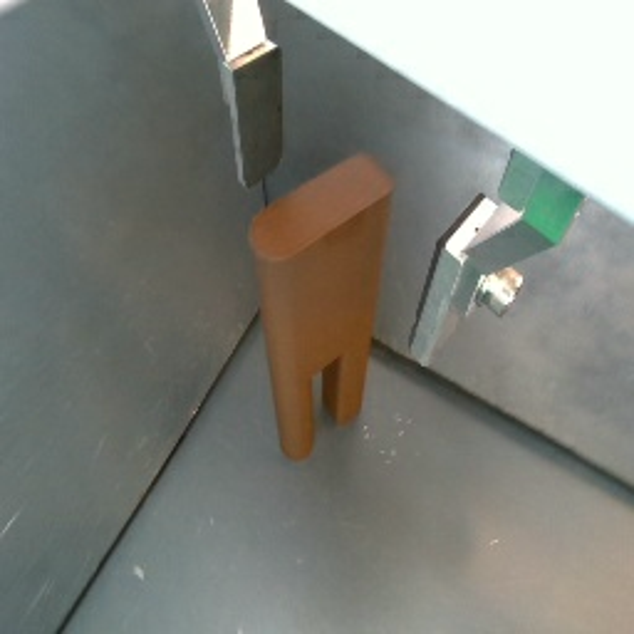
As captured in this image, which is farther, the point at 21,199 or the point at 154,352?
the point at 154,352

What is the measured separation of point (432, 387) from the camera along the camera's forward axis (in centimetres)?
29.2

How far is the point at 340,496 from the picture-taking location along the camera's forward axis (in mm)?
256

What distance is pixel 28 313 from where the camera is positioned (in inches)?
8.54

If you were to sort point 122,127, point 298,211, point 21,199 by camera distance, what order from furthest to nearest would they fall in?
1. point 122,127
2. point 21,199
3. point 298,211

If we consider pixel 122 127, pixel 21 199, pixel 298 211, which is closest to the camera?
pixel 298 211

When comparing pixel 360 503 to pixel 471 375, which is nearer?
pixel 360 503

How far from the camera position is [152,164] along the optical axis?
26.8 centimetres

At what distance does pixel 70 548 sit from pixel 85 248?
13.3cm

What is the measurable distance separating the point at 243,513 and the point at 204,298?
117mm

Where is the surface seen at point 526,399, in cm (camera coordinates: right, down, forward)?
(14.8, 4.1, 26.4)

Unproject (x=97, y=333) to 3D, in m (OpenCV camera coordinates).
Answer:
(-0.132, 0.006, 0.239)

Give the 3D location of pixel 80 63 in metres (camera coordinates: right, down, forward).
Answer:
(-0.145, -0.122, 0.243)

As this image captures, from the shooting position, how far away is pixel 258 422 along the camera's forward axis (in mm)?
282

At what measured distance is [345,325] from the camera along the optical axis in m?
0.199

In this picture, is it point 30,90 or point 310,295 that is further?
point 30,90

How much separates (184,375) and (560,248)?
26.2cm

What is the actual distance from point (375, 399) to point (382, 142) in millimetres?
145

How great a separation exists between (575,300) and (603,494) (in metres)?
0.098

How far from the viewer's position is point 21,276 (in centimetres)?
21.6

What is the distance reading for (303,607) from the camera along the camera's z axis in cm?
22.7

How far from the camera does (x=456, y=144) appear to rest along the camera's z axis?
0.895 feet

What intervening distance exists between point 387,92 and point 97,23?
0.661ft
